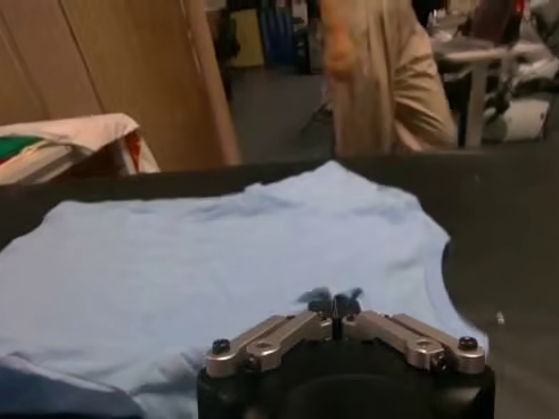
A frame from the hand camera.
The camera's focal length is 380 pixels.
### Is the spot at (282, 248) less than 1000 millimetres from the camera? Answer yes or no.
yes

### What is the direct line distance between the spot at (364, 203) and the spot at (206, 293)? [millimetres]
234

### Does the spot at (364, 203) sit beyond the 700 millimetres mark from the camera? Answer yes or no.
no

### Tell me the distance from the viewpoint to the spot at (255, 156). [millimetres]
3295

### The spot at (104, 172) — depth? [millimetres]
1292

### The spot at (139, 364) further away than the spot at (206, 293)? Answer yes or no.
no

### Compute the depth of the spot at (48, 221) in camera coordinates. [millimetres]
557

